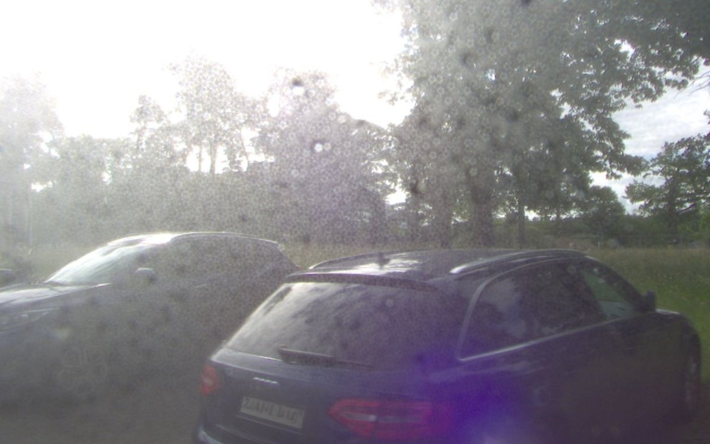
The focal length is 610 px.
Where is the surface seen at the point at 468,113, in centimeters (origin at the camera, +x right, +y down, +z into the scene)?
(445, -407, 2399)

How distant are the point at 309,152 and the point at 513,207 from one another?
40180 millimetres

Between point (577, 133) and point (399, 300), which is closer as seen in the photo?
point (399, 300)

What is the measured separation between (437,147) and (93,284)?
768 inches

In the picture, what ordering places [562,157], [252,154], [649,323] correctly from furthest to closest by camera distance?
[252,154] > [562,157] > [649,323]

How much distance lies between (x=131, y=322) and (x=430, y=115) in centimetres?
2019

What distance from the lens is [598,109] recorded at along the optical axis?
27217 millimetres

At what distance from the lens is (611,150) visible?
27.8 m

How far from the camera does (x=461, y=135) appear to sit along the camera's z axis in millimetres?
24794

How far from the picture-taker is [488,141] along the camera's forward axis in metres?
27.8

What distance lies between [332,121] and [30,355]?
2142 inches

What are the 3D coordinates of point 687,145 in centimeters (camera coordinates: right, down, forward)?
(1044, -230, 1901)

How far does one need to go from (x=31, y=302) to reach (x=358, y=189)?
5873cm

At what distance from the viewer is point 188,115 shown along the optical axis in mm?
57431

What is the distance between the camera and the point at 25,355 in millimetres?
5450

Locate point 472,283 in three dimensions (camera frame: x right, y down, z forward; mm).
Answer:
(566, 284, 2918)

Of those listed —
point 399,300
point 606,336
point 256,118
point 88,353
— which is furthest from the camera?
point 256,118

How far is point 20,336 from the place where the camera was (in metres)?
5.48

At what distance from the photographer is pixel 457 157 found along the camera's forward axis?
2522cm

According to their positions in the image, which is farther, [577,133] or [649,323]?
[577,133]

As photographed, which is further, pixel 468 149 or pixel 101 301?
pixel 468 149

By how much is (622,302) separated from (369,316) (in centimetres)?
207

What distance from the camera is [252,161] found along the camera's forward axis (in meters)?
78.4
